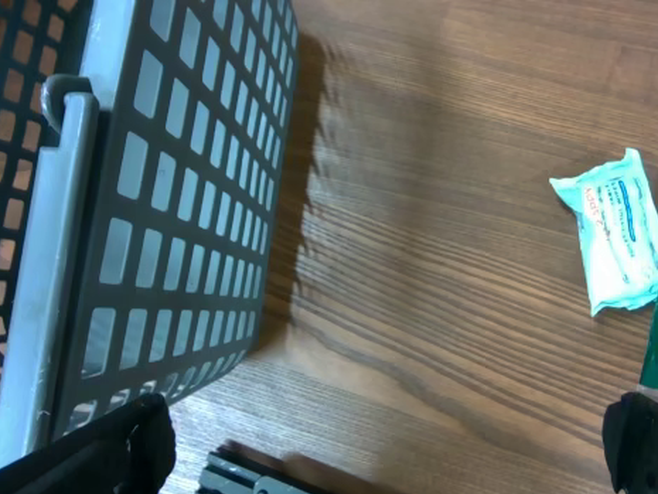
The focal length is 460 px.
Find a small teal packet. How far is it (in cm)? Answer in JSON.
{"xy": [607, 197], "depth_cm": 36.2}
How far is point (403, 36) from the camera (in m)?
0.445
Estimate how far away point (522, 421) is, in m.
0.380
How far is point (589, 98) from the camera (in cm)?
41.5
